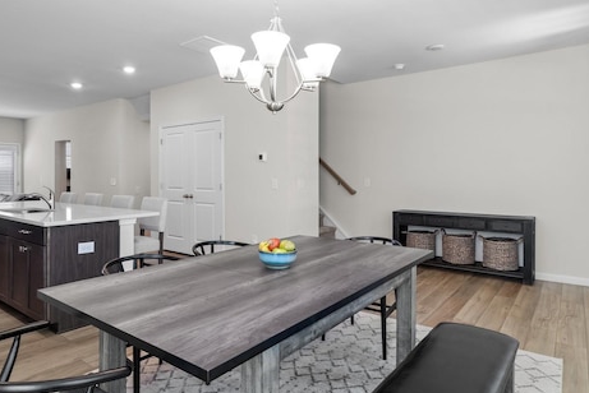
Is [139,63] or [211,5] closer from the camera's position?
[211,5]

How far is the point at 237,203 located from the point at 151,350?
14.6 feet

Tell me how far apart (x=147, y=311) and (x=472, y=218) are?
4.48 meters

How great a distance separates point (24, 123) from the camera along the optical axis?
9.67 m

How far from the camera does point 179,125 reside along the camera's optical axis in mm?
6219

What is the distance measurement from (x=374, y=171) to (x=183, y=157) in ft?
9.50

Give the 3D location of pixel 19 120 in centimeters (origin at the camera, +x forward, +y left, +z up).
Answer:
(964, 682, 189)

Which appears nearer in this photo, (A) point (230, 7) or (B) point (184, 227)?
(A) point (230, 7)

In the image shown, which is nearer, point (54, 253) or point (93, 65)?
point (54, 253)

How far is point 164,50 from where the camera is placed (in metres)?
4.49

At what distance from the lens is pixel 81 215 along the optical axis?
3.44 m

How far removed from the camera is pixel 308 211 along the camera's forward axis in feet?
17.6

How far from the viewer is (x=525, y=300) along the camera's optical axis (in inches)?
163

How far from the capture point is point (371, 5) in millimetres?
3436

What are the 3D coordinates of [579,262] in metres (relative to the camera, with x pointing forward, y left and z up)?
(4.78, -3.10, -0.73)

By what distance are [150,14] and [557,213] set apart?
4.76 m

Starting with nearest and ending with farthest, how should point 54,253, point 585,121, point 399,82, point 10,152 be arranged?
point 54,253 → point 585,121 → point 399,82 → point 10,152

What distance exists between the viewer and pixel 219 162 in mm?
5763

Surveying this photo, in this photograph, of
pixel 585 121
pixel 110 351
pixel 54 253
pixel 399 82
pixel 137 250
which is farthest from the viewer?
pixel 399 82

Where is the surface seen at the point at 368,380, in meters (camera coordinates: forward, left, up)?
(2.47, -0.43, -1.10)

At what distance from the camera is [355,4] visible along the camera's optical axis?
339cm

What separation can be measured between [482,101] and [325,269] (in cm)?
414

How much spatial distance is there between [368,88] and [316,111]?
45.5 inches
